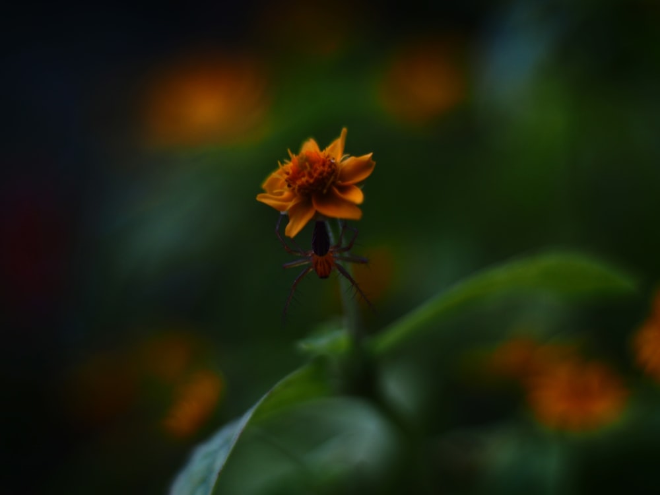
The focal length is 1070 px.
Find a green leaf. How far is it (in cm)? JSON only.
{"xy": [508, 282], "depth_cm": 23.2}
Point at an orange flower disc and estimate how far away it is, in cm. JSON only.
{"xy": [317, 184], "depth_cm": 21.1}
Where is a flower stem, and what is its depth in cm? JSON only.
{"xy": [348, 297], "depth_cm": 22.9}
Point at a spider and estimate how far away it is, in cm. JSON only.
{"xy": [323, 257], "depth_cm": 20.9}
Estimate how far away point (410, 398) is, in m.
0.306
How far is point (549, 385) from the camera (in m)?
0.272
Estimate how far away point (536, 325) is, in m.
0.311
